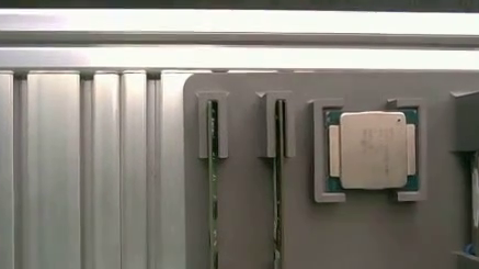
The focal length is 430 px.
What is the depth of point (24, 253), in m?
0.256
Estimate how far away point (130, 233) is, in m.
0.258
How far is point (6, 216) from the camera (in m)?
0.255
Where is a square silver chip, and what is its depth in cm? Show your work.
Position in the image: (373, 136)
Edge pixels: (374, 111), (374, 189)
Span in pixels = 189 - 111 = 78 px
Real span ~ 4.3 cm
Distance from the camera = focal length * real span / span in pixels = 430 * 4.3 / 78 = 23.7 cm
